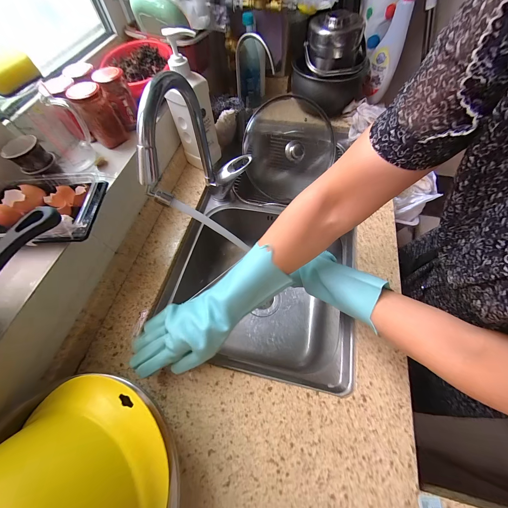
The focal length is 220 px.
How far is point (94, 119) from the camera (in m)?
0.42
